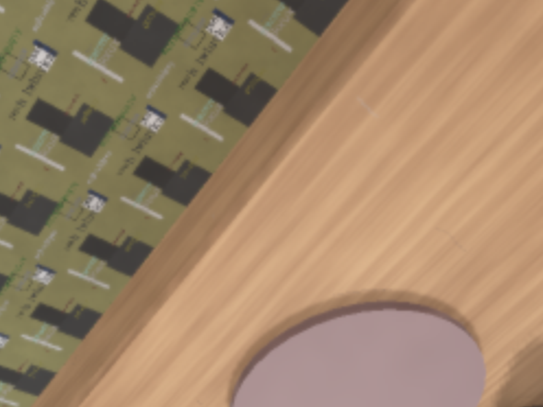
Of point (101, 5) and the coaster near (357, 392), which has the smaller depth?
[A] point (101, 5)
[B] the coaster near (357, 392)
B
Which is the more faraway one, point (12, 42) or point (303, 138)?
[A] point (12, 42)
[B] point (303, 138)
A
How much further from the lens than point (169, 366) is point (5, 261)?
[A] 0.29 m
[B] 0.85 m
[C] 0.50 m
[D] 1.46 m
B
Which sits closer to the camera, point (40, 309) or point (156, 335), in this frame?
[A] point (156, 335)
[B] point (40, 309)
A
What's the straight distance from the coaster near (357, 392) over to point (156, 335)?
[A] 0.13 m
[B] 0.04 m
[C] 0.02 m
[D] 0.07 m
D
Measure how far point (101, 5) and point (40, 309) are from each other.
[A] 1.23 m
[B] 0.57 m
B
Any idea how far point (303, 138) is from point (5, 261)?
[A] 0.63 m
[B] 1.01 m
B
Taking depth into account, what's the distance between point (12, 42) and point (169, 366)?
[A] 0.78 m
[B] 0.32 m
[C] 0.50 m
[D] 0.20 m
A
